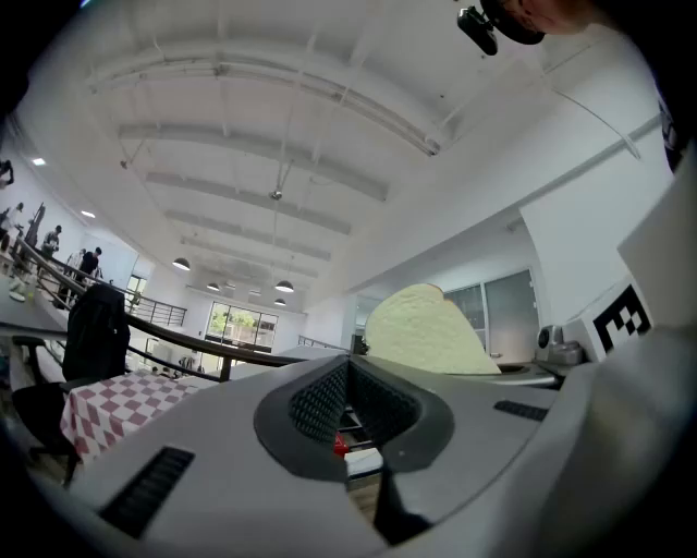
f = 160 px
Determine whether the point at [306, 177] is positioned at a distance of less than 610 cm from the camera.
Yes

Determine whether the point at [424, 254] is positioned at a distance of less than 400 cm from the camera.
Yes

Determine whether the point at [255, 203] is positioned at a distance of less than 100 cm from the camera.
No

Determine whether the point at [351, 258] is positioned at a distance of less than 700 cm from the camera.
Yes

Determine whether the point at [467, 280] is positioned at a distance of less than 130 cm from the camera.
No

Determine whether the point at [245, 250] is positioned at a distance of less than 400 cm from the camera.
No

